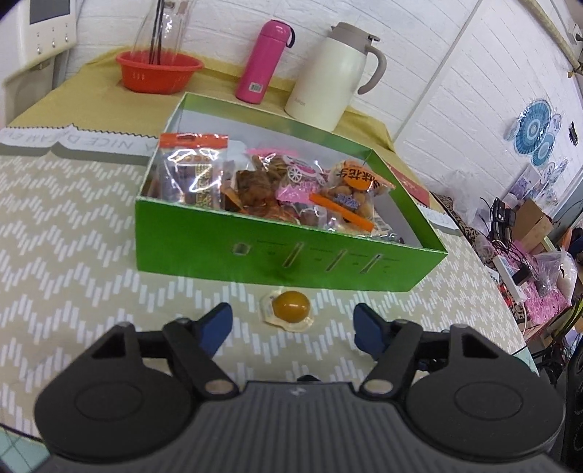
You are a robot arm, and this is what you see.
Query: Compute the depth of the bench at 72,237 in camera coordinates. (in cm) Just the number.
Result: 16.1
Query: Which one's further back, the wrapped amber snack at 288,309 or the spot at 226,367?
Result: wrapped amber snack at 288,309
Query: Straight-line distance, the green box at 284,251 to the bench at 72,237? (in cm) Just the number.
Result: 17.4
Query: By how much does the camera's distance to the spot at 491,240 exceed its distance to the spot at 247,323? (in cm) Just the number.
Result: 70.1
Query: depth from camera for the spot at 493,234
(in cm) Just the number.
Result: 92.7
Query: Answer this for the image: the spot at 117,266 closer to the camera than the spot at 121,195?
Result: Yes.
